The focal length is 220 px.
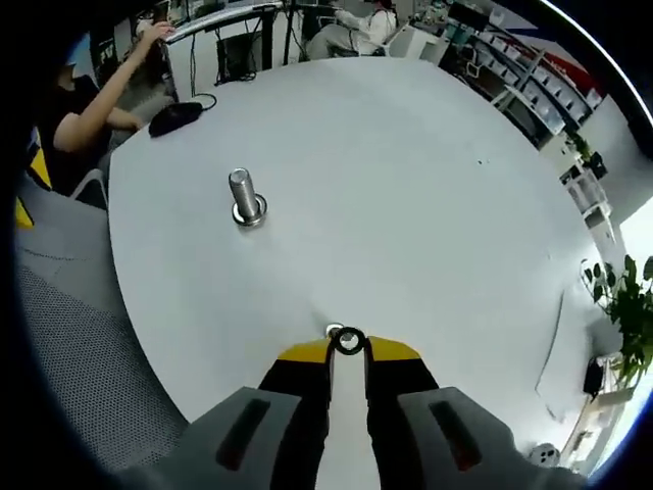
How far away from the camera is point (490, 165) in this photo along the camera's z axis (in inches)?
14.00

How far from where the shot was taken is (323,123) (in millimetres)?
302

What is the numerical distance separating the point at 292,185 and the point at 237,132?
5.69 inches

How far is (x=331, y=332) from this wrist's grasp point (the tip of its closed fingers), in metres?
0.063

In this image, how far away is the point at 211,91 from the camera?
1.039 ft

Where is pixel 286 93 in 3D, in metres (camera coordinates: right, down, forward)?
(-0.101, -0.292, 0.331)

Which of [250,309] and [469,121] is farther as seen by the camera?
[469,121]

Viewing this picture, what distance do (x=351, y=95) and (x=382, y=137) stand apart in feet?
0.476

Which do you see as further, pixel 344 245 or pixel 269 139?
pixel 269 139

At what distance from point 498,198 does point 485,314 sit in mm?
230

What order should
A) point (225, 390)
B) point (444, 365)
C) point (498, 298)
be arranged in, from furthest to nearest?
point (498, 298), point (444, 365), point (225, 390)

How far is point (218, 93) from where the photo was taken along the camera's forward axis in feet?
1.029

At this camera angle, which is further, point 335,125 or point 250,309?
point 335,125

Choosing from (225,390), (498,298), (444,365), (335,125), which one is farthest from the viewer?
(335,125)

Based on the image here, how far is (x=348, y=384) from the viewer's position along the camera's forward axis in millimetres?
167

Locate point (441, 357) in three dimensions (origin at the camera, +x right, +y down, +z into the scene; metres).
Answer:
(0.111, 0.122, 0.189)

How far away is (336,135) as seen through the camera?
29.3 centimetres

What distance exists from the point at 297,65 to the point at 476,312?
0.639m

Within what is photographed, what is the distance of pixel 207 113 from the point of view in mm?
282

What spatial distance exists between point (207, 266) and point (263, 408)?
0.179m

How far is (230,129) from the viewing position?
0.885 feet

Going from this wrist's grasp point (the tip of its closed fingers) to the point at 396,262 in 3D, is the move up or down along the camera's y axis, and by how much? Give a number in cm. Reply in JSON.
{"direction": "up", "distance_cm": 3.6}

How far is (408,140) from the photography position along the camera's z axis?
321 mm

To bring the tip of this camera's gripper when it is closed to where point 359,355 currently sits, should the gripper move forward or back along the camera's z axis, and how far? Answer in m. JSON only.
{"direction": "forward", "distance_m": 0.052}

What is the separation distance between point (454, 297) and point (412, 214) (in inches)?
4.47

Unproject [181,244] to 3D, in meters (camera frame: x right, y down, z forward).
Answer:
(-0.174, 0.000, 0.190)

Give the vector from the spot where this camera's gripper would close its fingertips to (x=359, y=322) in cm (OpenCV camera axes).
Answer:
(0.9, 1.8, 6.6)
